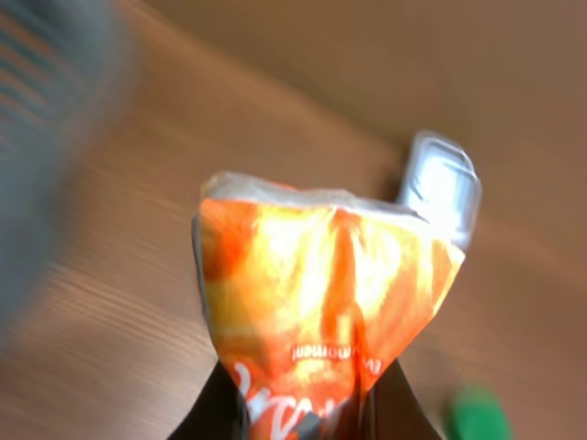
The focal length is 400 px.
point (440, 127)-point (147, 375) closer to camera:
Point (147, 375).
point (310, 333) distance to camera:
6.9 centimetres.
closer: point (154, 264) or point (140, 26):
Point (154, 264).
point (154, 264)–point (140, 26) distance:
36.1 centimetres.
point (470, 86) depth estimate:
52.4 centimetres.
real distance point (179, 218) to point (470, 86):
40.9 centimetres.
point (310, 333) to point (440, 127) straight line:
58.3 centimetres.
